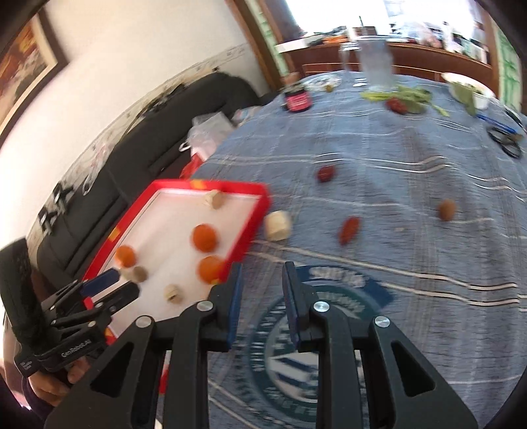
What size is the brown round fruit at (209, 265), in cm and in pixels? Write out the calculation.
Physical size ~ 2.8 cm
Edge pixels: (205, 282), (213, 255)
Apparent size = sqrt((213 - 205)**2 + (282 - 255)**2) = 28 px
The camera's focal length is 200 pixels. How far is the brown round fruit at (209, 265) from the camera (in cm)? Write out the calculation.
Distance from the camera = focal length * physical size / apparent size = 200 * 2.8 / 28 = 20.0 cm
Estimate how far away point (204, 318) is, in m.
0.07
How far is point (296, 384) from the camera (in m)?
0.12
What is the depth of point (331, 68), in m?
0.83
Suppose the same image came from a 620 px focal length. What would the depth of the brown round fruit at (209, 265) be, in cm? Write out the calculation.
Distance from the camera = focal length * physical size / apparent size = 620 * 2.8 / 28 = 62.0 cm
